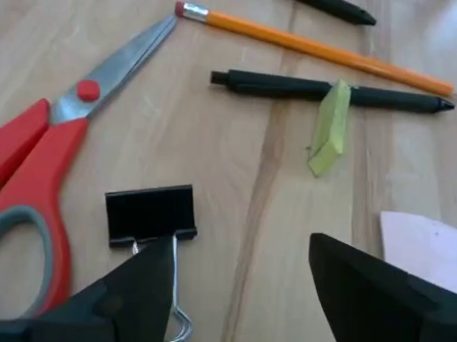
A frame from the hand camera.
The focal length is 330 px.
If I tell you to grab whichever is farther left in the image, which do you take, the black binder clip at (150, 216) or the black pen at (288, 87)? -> The black binder clip
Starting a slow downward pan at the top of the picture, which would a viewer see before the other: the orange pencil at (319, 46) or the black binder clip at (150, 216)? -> The orange pencil
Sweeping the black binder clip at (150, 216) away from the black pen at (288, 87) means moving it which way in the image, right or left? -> Left
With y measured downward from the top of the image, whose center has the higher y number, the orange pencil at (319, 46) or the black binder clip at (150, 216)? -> The black binder clip
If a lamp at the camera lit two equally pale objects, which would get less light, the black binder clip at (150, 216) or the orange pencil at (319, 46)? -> The orange pencil
